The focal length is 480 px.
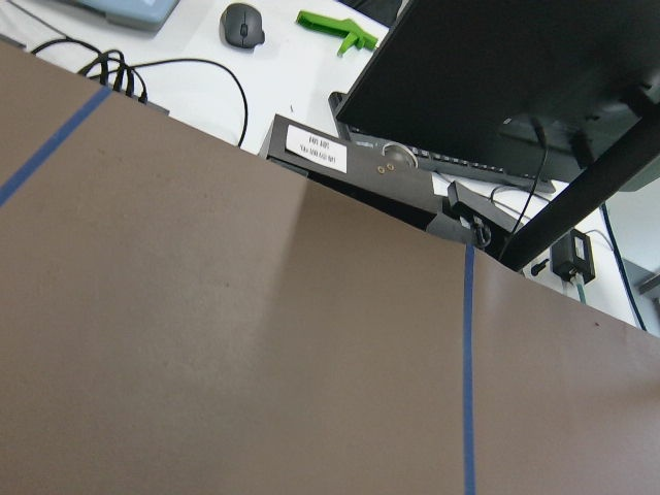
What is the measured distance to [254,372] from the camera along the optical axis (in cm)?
34.2

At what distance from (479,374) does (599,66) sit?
321mm

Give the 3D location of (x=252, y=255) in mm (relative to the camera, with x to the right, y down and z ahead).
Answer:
(-67, 8, 402)

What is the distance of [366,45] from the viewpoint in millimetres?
932

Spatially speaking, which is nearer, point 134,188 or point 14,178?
point 14,178

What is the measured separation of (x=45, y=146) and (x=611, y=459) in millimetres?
561

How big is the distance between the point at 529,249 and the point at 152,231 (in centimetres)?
43.2

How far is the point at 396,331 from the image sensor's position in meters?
0.419

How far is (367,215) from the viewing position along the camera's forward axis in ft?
1.613

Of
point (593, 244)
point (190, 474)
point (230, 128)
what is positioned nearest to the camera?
point (190, 474)

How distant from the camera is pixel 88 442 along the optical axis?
276 millimetres

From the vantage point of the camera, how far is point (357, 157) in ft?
1.975

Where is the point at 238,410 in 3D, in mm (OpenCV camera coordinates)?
(-63, 112, 322)

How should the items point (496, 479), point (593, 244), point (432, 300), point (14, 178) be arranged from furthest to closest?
point (593, 244)
point (432, 300)
point (496, 479)
point (14, 178)

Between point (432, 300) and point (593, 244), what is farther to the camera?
point (593, 244)

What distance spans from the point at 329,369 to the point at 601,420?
0.289 m

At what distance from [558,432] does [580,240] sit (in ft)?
1.428

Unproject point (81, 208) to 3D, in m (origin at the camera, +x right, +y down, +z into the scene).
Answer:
(-0.189, -0.028, 0.361)

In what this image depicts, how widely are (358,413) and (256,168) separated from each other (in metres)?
0.246

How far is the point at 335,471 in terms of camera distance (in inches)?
12.84

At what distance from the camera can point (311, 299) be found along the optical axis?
401mm

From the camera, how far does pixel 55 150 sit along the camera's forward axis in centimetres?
38.1

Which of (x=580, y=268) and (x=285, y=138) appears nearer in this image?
(x=285, y=138)
